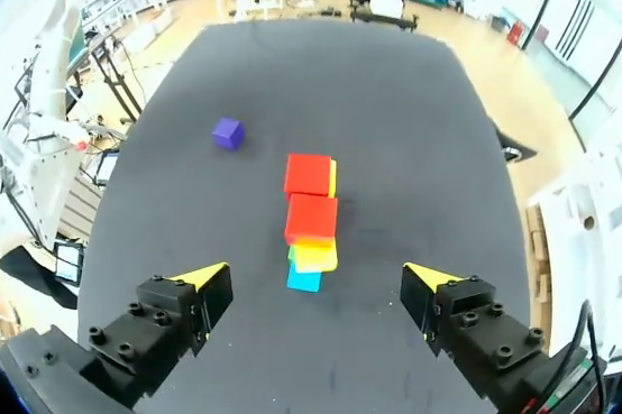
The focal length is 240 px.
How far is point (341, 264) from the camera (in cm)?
25.0
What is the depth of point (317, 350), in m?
0.203
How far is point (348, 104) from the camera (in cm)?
36.1
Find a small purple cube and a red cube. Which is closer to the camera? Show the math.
Small purple cube: at (229, 132), depth ≈ 28.8 cm
Red cube: at (311, 213), depth ≈ 15.1 cm
Compare the depths: 15.1 < 28.8
Closer: red cube
